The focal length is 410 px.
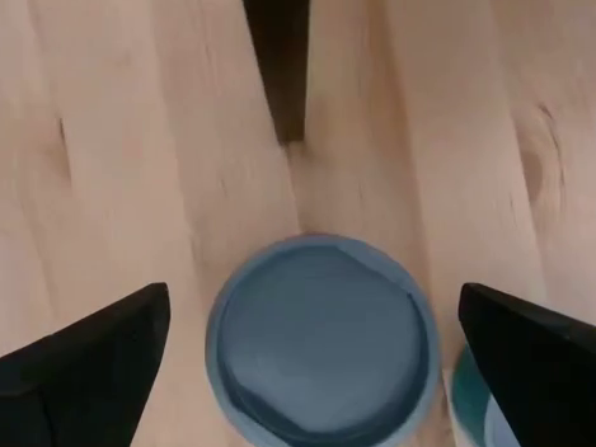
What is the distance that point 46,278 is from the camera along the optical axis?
0.551 ft

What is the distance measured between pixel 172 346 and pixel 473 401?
117mm

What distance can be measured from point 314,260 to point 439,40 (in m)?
0.108

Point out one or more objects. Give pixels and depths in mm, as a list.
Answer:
- blue-topped can (322,346): 120 mm

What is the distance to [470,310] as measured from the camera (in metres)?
0.104

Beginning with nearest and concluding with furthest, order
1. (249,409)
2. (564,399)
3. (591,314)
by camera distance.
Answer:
(564,399)
(249,409)
(591,314)

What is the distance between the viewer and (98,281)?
0.168 meters

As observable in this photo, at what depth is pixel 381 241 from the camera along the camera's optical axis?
0.166m

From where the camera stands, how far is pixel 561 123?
0.165 meters

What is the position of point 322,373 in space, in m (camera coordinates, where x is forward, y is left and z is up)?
(0.120, -0.007, -0.044)

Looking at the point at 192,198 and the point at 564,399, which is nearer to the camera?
the point at 564,399

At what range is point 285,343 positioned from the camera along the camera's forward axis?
0.394 feet

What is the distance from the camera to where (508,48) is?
16.5cm

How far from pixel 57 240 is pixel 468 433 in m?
0.182

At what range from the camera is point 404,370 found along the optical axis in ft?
0.390

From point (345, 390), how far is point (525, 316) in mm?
56

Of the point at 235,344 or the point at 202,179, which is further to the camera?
the point at 202,179

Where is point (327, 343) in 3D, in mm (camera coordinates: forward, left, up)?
(120, -8, -35)
